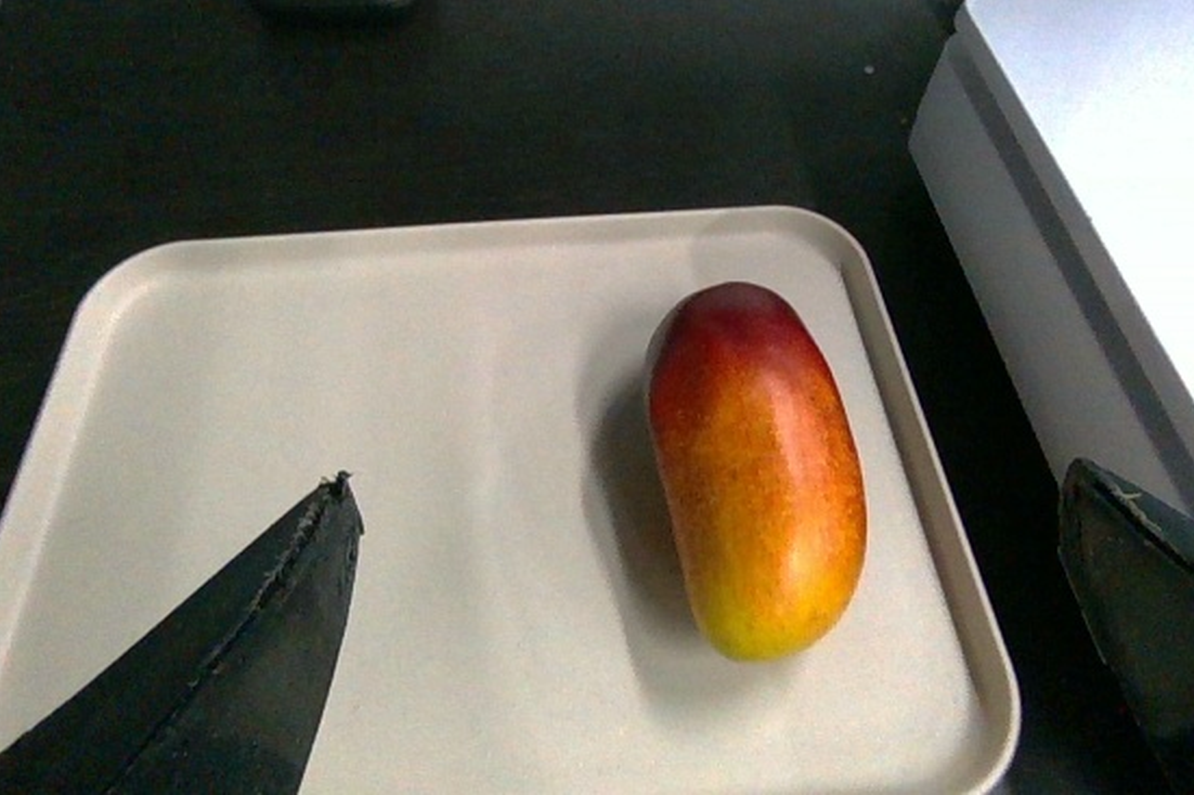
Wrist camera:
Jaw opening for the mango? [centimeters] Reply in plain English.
Just about 5.7 centimetres.
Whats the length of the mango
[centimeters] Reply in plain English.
That's around 11.0 centimetres.
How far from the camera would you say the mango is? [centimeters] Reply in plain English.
It's 23.6 centimetres away.
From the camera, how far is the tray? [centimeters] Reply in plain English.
Maybe 32.2 centimetres.
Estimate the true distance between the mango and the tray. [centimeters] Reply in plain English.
Estimated: 16.3 centimetres.
